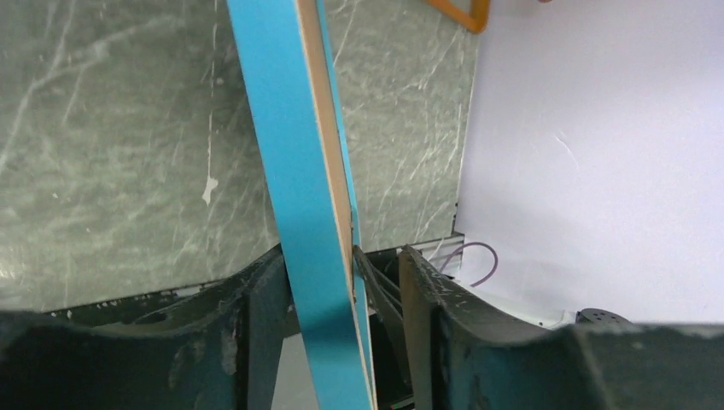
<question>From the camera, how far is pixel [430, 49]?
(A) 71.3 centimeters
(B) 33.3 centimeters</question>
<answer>A</answer>
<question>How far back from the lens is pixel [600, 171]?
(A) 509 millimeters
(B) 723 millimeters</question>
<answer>B</answer>
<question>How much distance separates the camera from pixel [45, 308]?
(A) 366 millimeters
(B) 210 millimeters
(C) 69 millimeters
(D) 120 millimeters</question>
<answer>A</answer>
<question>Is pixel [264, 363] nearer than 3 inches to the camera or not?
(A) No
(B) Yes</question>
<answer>A</answer>
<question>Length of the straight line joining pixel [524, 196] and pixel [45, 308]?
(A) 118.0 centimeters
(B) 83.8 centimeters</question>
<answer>B</answer>
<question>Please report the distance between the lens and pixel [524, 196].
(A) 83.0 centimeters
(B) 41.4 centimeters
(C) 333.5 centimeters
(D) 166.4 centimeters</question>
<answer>A</answer>
